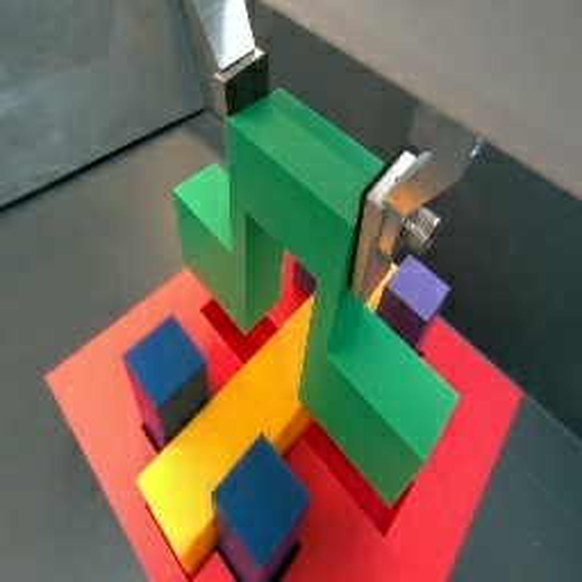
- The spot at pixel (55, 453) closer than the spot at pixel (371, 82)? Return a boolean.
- true
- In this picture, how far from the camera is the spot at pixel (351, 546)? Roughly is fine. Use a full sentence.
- The spot at pixel (351, 546) appears at a camera distance of 191 mm.
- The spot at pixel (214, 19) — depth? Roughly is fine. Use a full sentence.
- The z-distance from the camera to the spot at pixel (214, 19) is 124 mm.
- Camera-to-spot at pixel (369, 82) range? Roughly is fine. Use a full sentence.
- Measured from the camera, the spot at pixel (369, 82) is 346 mm away.
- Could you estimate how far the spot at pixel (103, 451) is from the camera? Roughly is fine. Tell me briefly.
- The spot at pixel (103, 451) sits 204 mm from the camera.
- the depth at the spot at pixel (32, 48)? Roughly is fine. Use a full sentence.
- The spot at pixel (32, 48) lies at roughly 385 mm from the camera.
